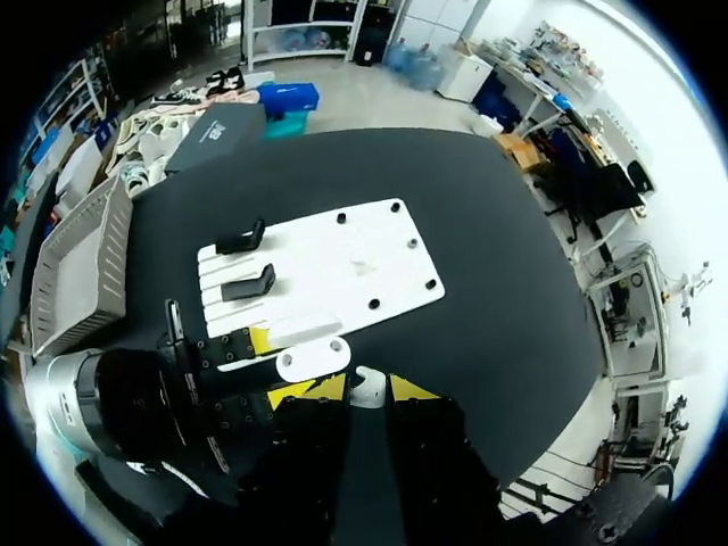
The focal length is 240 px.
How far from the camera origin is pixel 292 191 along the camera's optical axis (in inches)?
12.60

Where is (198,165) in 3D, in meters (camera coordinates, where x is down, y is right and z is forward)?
(-0.214, -0.302, 0.306)

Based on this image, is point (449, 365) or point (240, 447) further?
point (449, 365)

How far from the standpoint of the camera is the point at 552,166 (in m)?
1.638

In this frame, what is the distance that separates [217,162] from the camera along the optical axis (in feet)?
1.034

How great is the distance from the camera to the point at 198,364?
131mm

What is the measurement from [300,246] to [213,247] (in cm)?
12.1

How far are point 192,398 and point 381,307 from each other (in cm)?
22.1

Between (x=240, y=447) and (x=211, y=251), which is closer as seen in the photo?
(x=240, y=447)

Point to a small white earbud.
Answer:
(364, 386)

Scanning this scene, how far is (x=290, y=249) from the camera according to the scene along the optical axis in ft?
0.929

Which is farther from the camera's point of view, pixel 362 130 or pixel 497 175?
pixel 497 175

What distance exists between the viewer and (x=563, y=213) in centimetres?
172.8

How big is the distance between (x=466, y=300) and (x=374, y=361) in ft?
0.510

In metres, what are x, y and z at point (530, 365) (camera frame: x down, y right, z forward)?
(0.131, 0.263, 0.311)

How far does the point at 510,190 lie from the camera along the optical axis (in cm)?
42.9

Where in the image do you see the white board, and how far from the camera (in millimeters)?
[342, 267], 290 millimeters

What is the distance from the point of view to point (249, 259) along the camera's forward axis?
269 millimetres

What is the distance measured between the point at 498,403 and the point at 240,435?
34.7 centimetres
